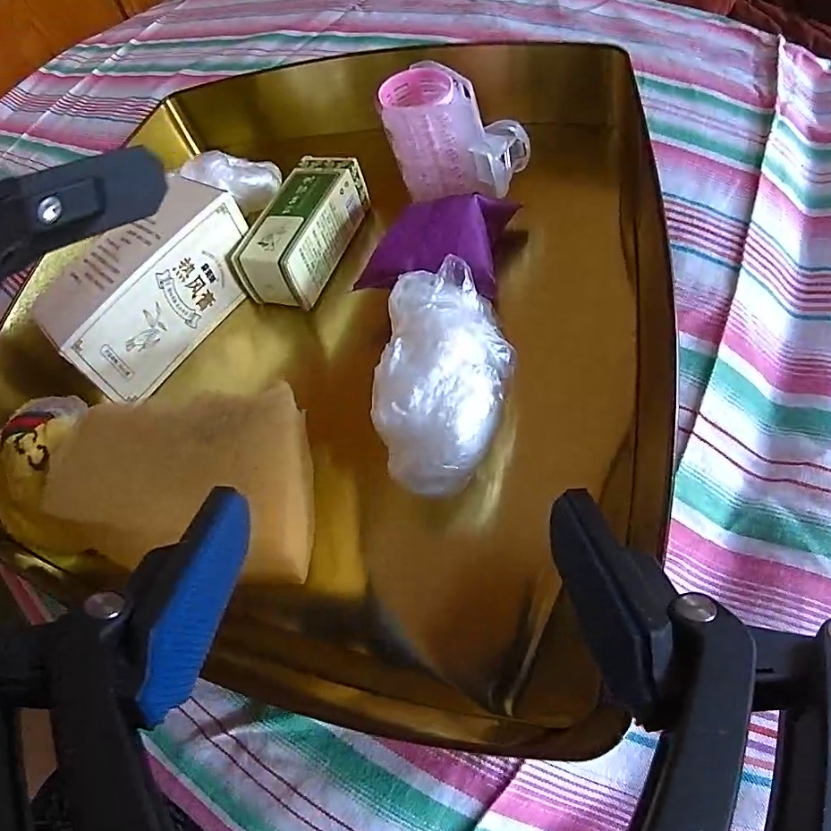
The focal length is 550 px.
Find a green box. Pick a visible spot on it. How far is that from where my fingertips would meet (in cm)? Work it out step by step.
Where the fingertips would meet: pixel (402, 501), depth ≈ 12.9 cm
Green box: pixel (303, 238), depth ≈ 22.5 cm
Forward = object depth - fingertip depth = 22.5 - 12.9 = 9.6 cm
Right of the fingertips ≈ -4.0 cm
Down from the fingertips ≈ -8.3 cm
Total distance = sqrt(forward^2 + right^2 + down^2) = sqrt(9.6^2 + (-4.0)^2 + (-8.3)^2) = 13.3 cm
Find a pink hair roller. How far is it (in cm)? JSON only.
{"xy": [433, 135], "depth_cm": 21.3}
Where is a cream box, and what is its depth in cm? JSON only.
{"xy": [151, 305], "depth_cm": 21.3}
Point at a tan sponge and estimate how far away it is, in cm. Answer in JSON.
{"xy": [205, 466], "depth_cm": 14.8}
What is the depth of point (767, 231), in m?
0.209
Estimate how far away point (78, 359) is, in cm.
19.3
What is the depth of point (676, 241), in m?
0.215
